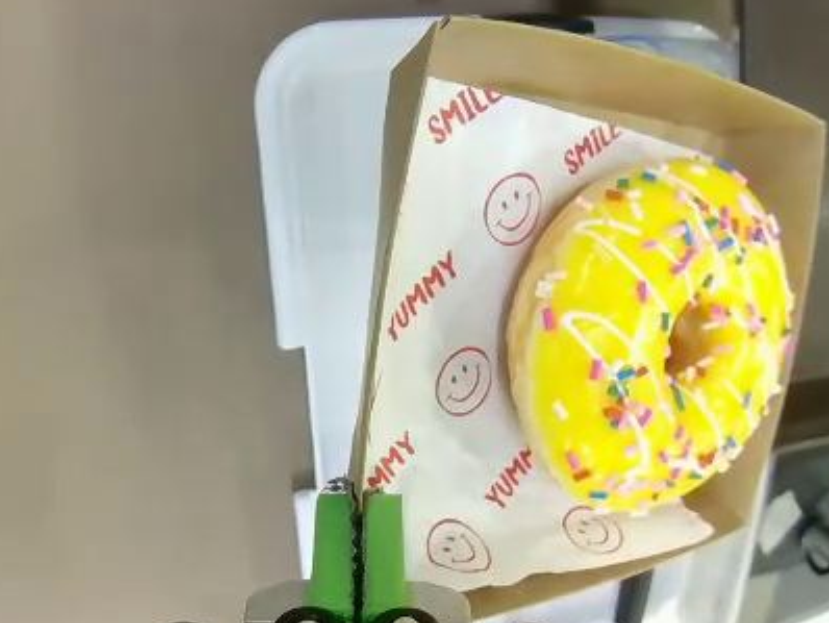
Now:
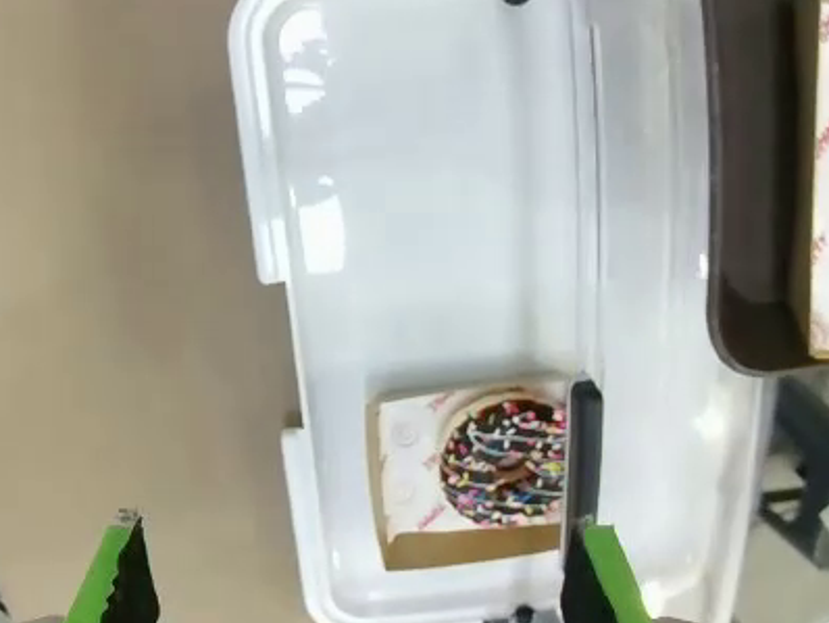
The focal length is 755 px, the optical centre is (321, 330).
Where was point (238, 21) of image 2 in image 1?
[266, 83]
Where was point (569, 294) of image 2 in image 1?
hidden
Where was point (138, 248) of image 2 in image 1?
[145, 313]
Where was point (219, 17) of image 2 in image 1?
[245, 77]
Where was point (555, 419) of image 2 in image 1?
hidden
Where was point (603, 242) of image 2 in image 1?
hidden
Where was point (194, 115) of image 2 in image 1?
[209, 175]
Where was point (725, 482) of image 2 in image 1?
hidden
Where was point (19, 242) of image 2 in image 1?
[14, 306]
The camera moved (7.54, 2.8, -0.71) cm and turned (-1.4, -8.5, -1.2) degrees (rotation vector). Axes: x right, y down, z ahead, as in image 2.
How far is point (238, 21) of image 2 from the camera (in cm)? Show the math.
Match in image 1: (266, 83)
Lens distortion: too large to triangulate
Depth by eye ≈ 38.4 cm
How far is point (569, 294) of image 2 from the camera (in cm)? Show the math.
Match in image 1: hidden, so can't triangulate
Depth by eye ≈ 45.7 cm
